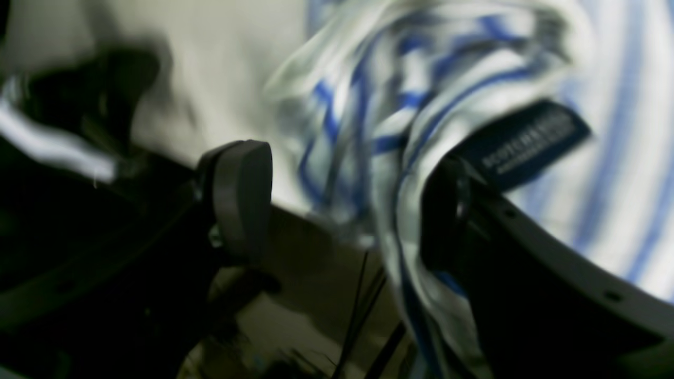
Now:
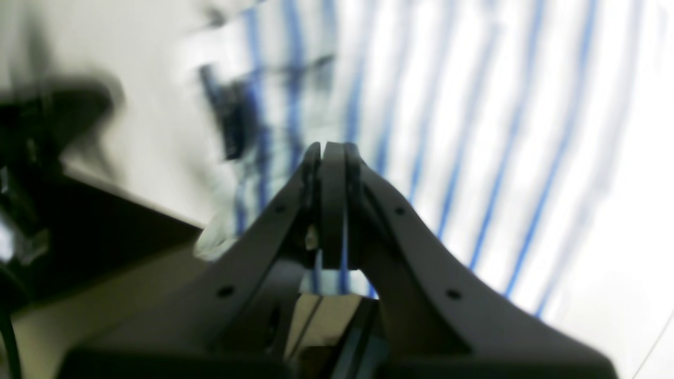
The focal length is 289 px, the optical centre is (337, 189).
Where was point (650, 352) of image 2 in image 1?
out of view
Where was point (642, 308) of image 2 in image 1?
out of view
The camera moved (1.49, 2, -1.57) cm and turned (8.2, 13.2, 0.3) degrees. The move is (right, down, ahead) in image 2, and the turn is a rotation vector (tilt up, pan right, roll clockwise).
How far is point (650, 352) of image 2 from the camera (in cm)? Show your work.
In image 1: out of view, so can't triangulate
Depth ≈ 18.3 cm
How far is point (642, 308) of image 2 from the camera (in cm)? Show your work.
In image 1: out of view, so can't triangulate
Depth ≈ 17.9 cm
